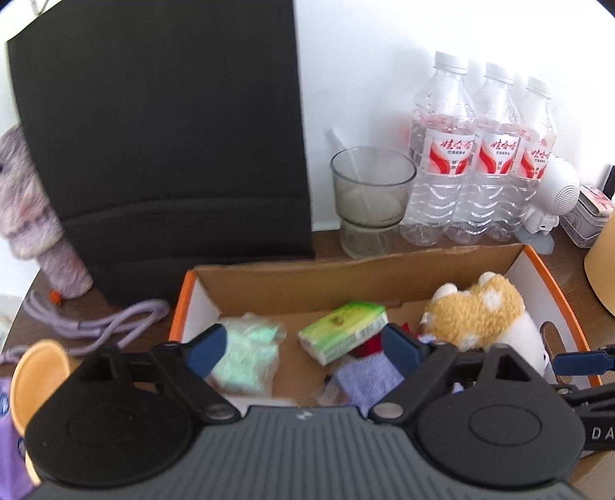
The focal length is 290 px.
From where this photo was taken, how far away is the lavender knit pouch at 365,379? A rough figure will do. 16 cm
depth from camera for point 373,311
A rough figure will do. 23 cm
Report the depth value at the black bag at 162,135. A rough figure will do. 17 cm
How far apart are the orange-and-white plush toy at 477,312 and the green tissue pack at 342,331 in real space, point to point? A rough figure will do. 12 cm
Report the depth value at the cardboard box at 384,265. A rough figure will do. 24 cm
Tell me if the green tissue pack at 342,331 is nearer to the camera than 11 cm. no
